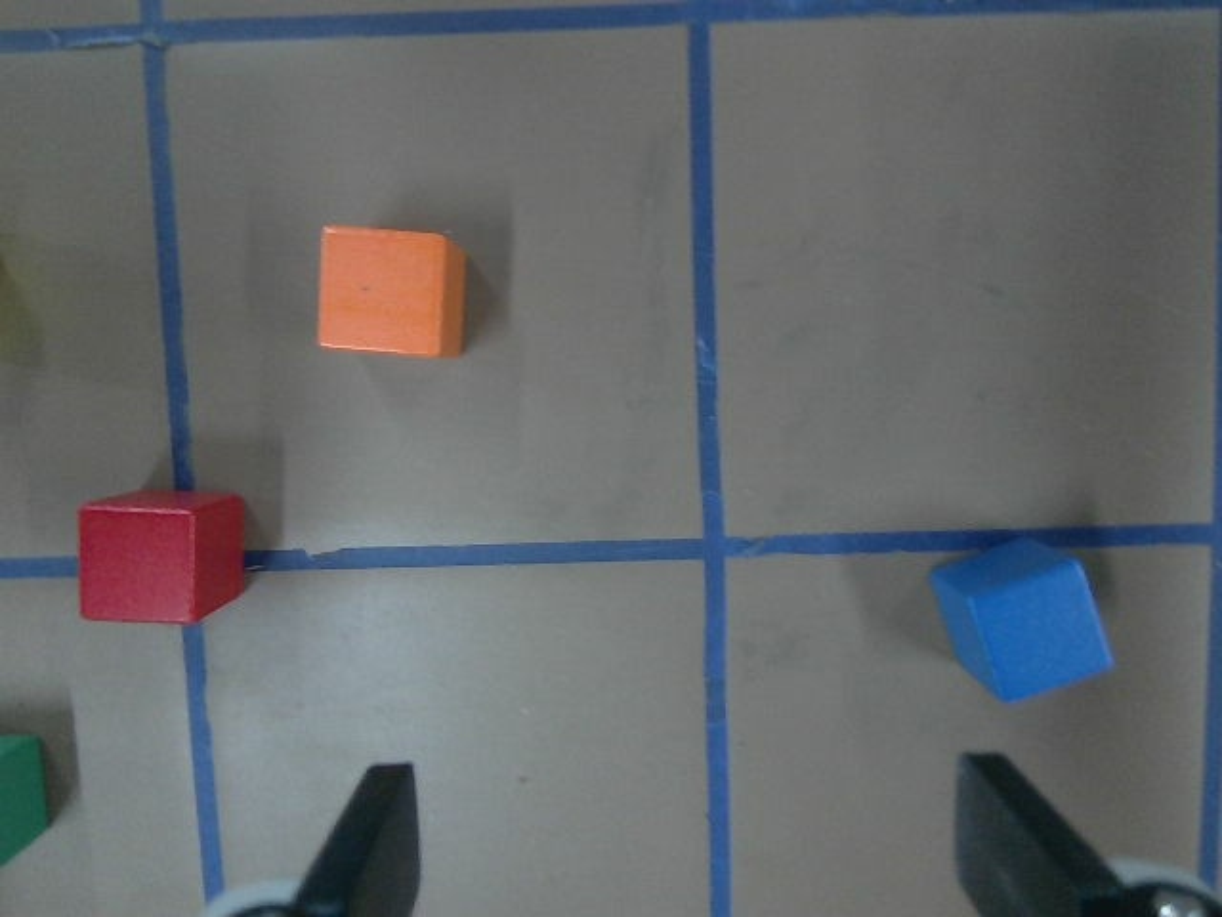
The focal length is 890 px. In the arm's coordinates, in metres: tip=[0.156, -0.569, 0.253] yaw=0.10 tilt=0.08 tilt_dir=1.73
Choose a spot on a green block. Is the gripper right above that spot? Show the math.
Green block: pixel (23, 791)
Where the gripper would land: (645, 564)
Gap right in the image ≈ -0.291 m
Gap up in the image ≈ -0.098 m
Image right, in the arm's axes = (cos(yaw), sin(yaw)) = (cos(0.10), sin(0.10)) = (0.995, 0.100)
Image up, in the arm's axes = (-sin(yaw), cos(yaw)) = (-0.100, 0.995)
Move = gap right × image right + gap up × image up = -0.291 × (0.995, 0.100) + (-0.098) × (-0.100, 0.995) = (-0.280, -0.127) m
Target = tip + move = (0.156, -0.569) + (-0.280, -0.127) = (-0.124, -0.696) m
Distance to move = √((-0.280)² + (-0.127)²) = 0.307 m
Lined up (within 0.02 m)? 0.307 ≥ 0.02, so no
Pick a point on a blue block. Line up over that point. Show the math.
Blue block: pixel (1020, 612)
Where the gripper would land: (645, 564)
Gap right in the image ≈ 0.152 m
Gap up in the image ≈ -0.015 m
Image right, in the arm's axes = (cos(yaw), sin(yaw)) = (cos(0.10), sin(0.10)) = (0.995, 0.100)
Image up, in the arm's axes = (-sin(yaw), cos(yaw)) = (-0.100, 0.995)
Move = gap right × image right + gap up × image up = 0.152 × (0.995, 0.100) + (-0.015) × (-0.100, 0.995) = (0.153, 0.000) m
Target = tip + move = (0.156, -0.569) + (0.153, 0.000) = (0.309, -0.569) m
Distance to move = √(0.153² + 0.000²) = 0.153 m
Lined up to begin with (within 0.02 m)? 0.153 ≥ 0.02, so no
